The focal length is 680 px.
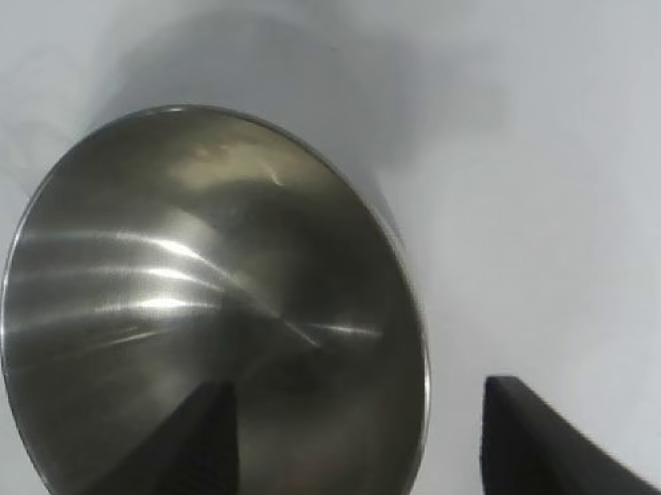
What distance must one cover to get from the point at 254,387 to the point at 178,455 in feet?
0.890

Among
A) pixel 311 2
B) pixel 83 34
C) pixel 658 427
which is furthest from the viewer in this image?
pixel 83 34

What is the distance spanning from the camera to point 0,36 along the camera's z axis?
43.0 cm

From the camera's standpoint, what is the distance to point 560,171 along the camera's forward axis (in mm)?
316

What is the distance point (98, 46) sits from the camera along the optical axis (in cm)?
40.5

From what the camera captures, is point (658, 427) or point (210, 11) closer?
point (658, 427)

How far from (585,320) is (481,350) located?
0.050 meters

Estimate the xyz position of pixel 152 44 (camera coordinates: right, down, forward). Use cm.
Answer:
(-10.0, -11.4, 39.1)

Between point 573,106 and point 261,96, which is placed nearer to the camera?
point 573,106

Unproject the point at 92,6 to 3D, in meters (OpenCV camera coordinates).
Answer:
(-0.138, -0.140, 0.405)

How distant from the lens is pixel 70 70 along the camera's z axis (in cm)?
41.2

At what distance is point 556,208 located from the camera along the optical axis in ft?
1.038

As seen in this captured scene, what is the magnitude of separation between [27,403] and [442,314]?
0.199 metres

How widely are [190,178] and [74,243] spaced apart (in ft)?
0.200

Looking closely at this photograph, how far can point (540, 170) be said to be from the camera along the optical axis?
0.319 metres

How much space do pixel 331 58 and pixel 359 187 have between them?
2.69 inches

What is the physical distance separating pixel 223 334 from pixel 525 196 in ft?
0.556

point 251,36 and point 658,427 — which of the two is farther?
point 251,36

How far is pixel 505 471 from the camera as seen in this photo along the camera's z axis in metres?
0.105

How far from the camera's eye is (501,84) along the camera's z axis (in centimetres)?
32.4

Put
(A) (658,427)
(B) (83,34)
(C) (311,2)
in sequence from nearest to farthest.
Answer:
1. (A) (658,427)
2. (C) (311,2)
3. (B) (83,34)

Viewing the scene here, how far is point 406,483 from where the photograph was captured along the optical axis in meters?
0.263

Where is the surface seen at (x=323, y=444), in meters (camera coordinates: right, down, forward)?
(-0.003, 0.097, 0.337)
